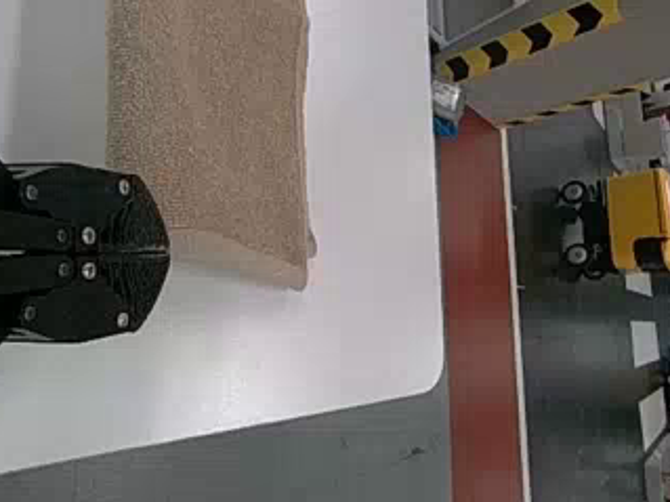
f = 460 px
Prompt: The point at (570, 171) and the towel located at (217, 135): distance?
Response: Approx. 4.72 metres.

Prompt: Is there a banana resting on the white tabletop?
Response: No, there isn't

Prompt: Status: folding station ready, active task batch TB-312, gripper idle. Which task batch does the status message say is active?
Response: The active task batch is TB-312.

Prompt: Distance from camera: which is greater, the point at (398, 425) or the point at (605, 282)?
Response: The point at (605, 282).

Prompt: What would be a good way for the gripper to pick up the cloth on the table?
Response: Pinch it gently by a loose edge or corner and lift slowly so it doesn't bunch up.

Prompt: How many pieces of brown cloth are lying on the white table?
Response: Just one

